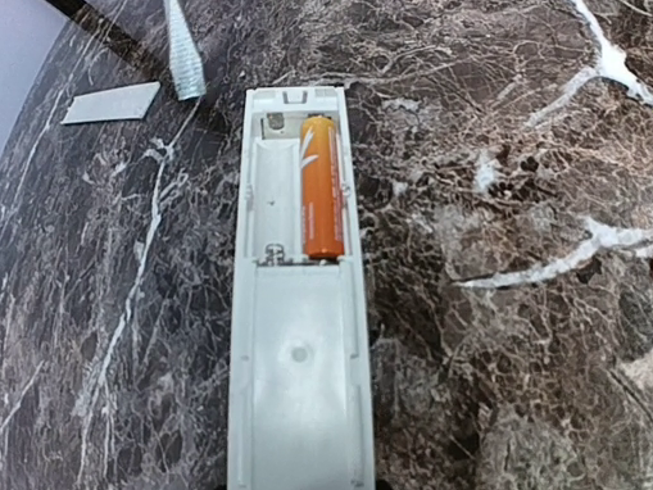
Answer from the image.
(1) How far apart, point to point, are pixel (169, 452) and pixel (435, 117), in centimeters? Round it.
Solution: around 17 cm
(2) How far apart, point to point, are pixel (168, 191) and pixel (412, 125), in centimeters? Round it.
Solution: around 13 cm
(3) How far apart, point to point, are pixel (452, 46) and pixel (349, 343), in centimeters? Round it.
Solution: around 14 cm
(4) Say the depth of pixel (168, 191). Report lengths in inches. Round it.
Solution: around 9 in
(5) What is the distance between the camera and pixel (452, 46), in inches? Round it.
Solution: around 6 in
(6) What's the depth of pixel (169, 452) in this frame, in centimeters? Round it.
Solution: around 16 cm
